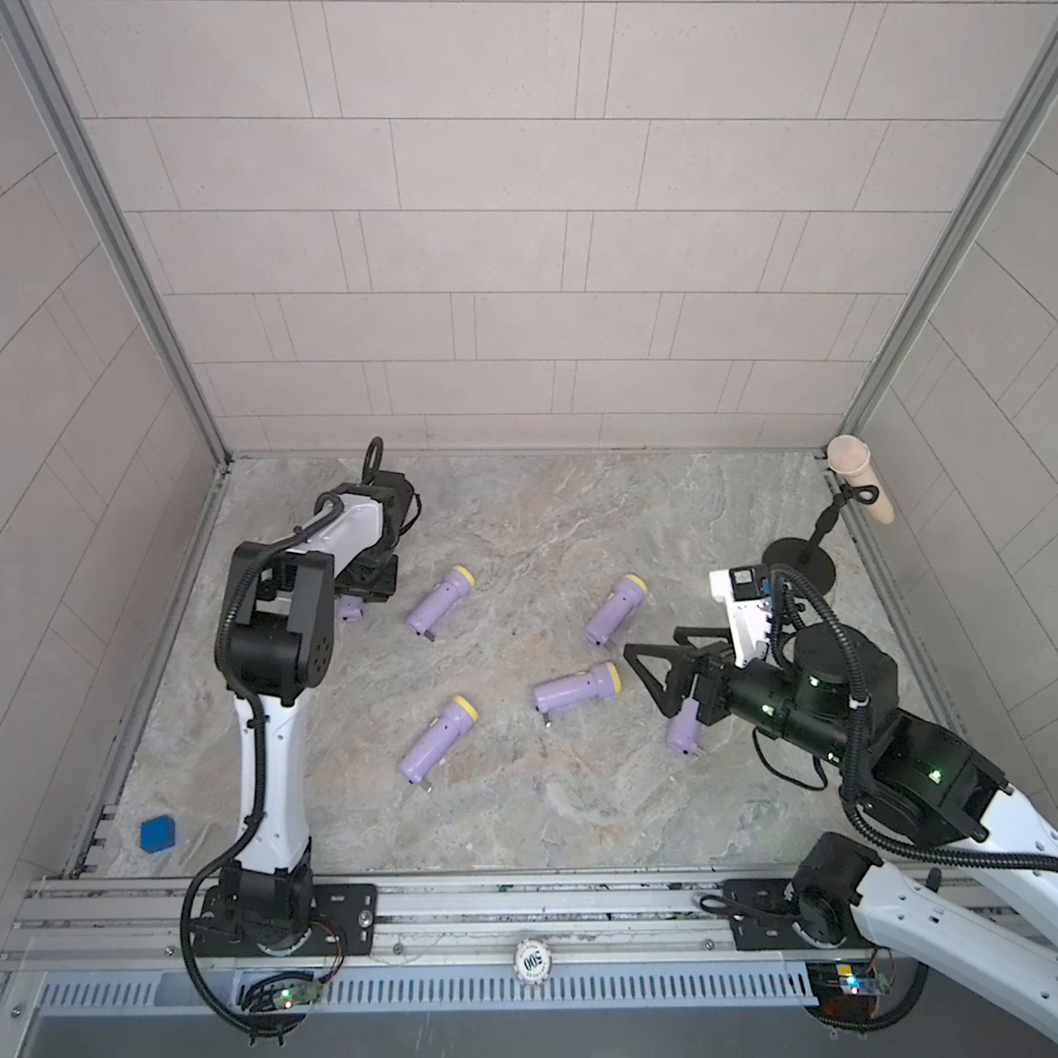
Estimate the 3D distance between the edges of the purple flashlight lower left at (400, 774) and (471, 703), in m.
0.124
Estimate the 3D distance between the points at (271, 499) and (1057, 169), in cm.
119.0
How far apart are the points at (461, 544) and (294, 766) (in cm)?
51.6
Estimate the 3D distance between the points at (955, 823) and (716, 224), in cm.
78.0
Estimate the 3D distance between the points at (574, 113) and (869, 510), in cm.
67.7
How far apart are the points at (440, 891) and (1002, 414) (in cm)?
93.5
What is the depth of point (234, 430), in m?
1.204
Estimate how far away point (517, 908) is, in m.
0.747
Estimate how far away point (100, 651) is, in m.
0.894
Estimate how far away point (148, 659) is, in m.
0.980
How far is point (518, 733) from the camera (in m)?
0.877
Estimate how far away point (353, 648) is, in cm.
95.4
